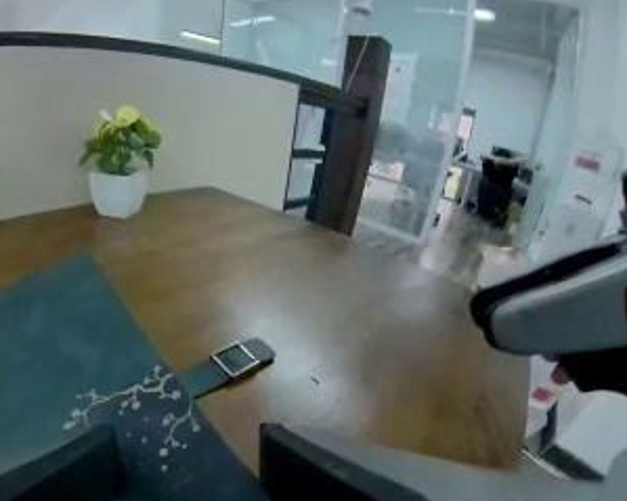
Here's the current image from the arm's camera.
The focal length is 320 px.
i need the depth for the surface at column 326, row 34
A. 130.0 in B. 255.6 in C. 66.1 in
A
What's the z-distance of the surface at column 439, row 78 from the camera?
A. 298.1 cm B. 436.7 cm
A
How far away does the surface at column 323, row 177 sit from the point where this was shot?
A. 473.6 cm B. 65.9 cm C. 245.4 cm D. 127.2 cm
D
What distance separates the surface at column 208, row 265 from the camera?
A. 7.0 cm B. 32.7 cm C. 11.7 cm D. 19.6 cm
B
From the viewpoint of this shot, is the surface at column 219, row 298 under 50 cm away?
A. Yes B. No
A
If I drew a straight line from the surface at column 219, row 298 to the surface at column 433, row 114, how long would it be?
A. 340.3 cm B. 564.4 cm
A
